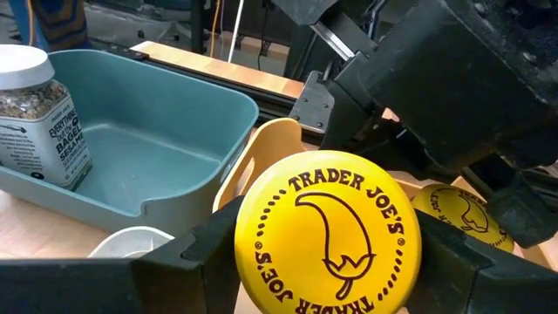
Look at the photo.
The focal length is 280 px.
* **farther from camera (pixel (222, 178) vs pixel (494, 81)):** pixel (222, 178)
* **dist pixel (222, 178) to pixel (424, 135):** 13.1 centimetres
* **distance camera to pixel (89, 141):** 29.0 centimetres
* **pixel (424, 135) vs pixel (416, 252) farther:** pixel (424, 135)
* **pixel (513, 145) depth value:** 8.3 centimetres
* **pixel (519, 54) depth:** 8.0 centimetres
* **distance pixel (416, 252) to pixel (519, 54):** 6.5 centimetres
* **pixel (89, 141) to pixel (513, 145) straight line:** 34.0 centimetres
